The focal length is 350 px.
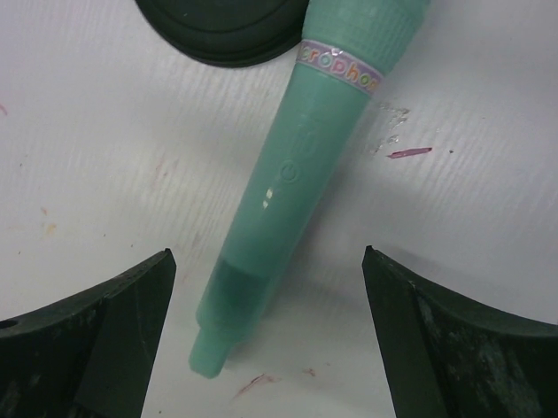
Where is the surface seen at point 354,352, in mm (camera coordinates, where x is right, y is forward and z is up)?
(41, 186, -78)

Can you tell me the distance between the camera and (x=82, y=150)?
0.667ft

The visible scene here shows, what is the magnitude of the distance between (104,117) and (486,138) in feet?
0.652

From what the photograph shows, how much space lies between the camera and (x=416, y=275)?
109 mm

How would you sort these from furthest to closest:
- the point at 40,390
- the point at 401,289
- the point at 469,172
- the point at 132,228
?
the point at 132,228
the point at 469,172
the point at 401,289
the point at 40,390

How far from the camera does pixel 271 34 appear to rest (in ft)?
0.519

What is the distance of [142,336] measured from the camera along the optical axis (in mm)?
115

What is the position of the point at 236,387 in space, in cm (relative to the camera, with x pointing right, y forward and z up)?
(-2.6, 20.6, -10.7)

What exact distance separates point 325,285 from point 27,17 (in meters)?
0.225

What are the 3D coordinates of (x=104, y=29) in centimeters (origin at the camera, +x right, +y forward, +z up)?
(-9.5, 18.9, 9.7)

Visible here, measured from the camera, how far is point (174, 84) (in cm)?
18.5

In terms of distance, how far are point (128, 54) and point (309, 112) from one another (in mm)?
116

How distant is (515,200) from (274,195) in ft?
0.364

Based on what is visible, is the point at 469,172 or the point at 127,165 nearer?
the point at 469,172

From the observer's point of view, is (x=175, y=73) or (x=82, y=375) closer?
(x=82, y=375)

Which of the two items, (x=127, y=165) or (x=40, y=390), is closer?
(x=40, y=390)

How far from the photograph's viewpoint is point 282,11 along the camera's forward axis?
0.505 ft

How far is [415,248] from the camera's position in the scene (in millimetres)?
170

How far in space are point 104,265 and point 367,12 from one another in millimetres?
196

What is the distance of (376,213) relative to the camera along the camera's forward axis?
0.172 metres

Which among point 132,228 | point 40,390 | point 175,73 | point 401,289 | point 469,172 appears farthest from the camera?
point 132,228

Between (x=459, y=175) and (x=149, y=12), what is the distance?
0.169 meters

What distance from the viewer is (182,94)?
0.184 meters
